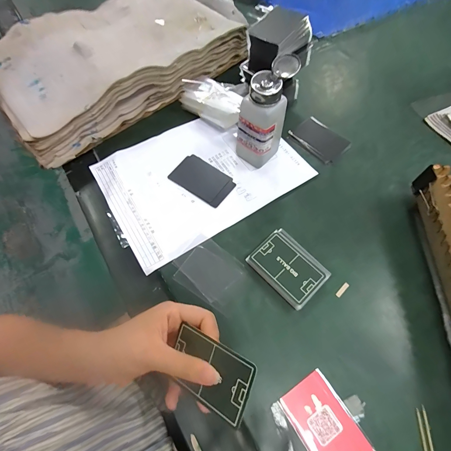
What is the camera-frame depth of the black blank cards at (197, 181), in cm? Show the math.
Edges: (178, 164), (227, 195)
Actual span across the view: about 9.1 cm
Span in the image = sqrt((227 - 178)^2 + (195 - 164)^2) = 58 px
Focal length: about 270 px
Distance from the camera = focal length * actual span / span in the image = 270 * 9.1 / 58 = 42.4 cm
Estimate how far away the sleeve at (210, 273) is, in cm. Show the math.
Edges: (181, 256), (240, 297)
Actual span across the view: about 9.4 cm
Span in the image = sqrt((240 - 181)^2 + (297 - 256)^2) = 72 px
Distance from the camera = focal length * actual span / span in the image = 270 * 9.4 / 72 = 35.2 cm
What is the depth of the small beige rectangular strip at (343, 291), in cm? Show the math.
Edges: (347, 283), (336, 297)
Actual span across the view: about 2.2 cm
Span in the image = sqrt((347 - 336)^2 + (297 - 283)^2) = 18 px
Distance from the camera = focal length * actual span / span in the image = 270 * 2.2 / 18 = 33.0 cm
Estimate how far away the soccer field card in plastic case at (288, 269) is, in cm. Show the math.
Edges: (261, 242), (316, 292)
Actual span across the view: about 9.5 cm
Span in the image = sqrt((316 - 261)^2 + (292 - 242)^2) = 74 px
Distance from the camera = focal length * actual span / span in the image = 270 * 9.5 / 74 = 34.7 cm
